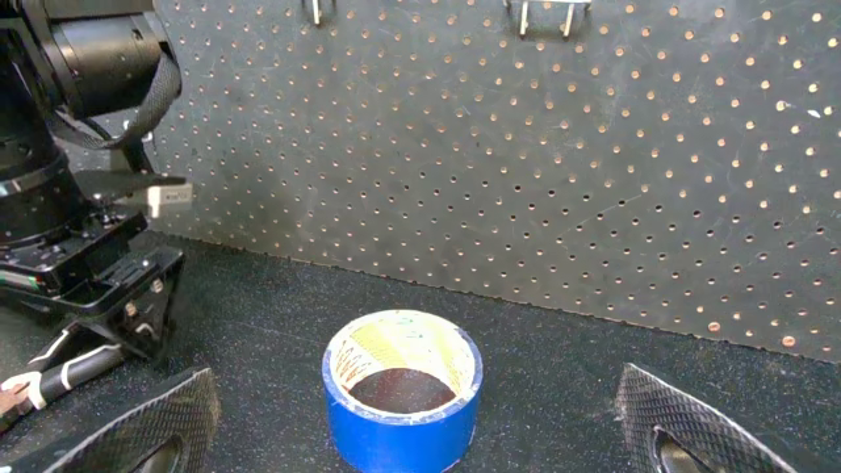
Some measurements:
Question: How far is it from the fingertips to the tape roll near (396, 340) (mm)? Reply in plain English.
Answer: The tape roll lies roughly 203 millimetres from the fingertips.

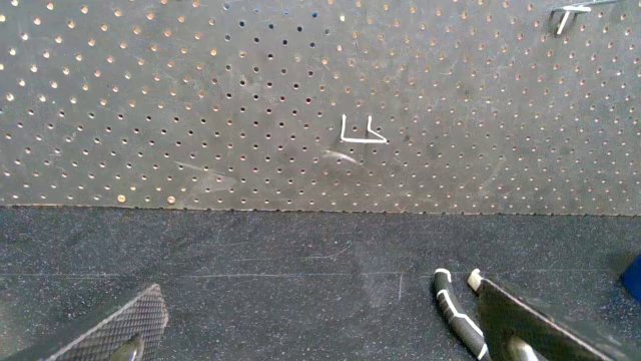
Question: How far is it from the fingertips to the metal hook near (382, 140) (mm)? Reply in plain English.
Answer: The metal hook near (382, 140) lies roughly 274 millimetres from the fingertips.

